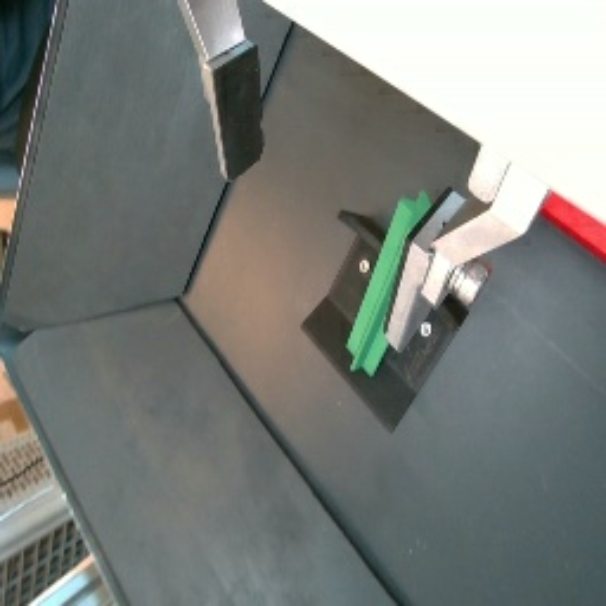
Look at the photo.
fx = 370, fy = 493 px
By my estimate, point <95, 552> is 403 mm from the camera.
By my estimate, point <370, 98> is 369 mm from the camera.
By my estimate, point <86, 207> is 447 mm from the camera.
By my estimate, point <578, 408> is 302 mm from the camera.
